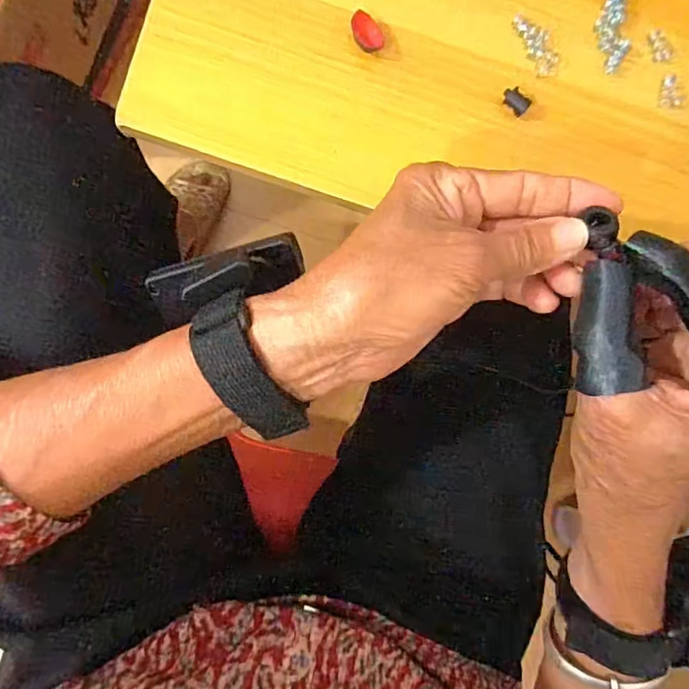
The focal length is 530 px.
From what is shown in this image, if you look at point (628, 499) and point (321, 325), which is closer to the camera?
point (321, 325)

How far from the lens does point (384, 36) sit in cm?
27.0

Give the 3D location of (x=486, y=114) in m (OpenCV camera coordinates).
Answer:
(0.075, -0.122, 0.280)

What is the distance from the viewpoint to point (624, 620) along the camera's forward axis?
245 millimetres

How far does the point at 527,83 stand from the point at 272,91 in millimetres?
134

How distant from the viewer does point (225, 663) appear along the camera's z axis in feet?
0.884

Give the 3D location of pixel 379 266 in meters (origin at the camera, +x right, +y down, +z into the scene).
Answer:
(0.013, -0.028, 0.193)

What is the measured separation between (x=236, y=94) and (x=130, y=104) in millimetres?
52

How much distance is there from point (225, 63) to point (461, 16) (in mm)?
126

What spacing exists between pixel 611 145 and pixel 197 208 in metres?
0.565

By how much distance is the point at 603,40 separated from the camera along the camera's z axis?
0.284m

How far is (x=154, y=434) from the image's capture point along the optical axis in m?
0.223

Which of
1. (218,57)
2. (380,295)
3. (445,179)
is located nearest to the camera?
(380,295)

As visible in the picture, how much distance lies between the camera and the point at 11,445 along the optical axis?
22.0 cm

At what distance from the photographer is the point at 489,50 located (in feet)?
0.914

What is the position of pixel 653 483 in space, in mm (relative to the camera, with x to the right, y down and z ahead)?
(123, 55, 211)

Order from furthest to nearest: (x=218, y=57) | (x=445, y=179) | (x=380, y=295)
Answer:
1. (x=218, y=57)
2. (x=445, y=179)
3. (x=380, y=295)

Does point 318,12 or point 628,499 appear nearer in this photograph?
point 628,499

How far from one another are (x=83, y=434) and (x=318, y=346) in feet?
0.351

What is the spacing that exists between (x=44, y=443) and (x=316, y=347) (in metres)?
0.123

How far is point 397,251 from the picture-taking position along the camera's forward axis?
0.639ft

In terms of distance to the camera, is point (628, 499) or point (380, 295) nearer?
point (380, 295)

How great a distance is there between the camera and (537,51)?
0.280 m
